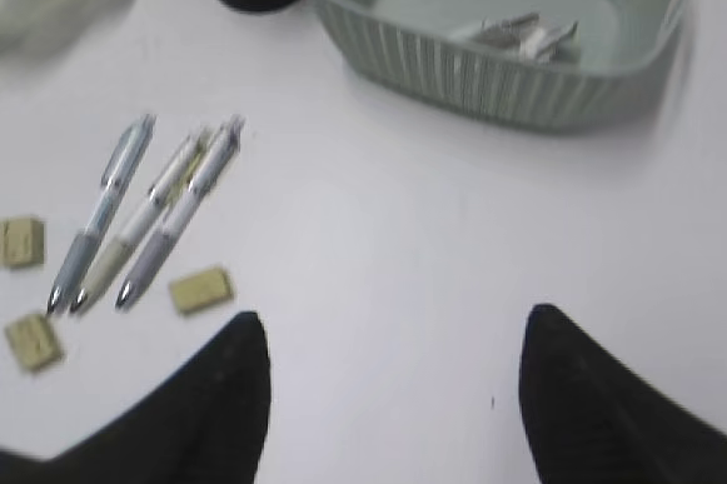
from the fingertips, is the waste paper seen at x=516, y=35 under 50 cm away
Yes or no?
Yes.
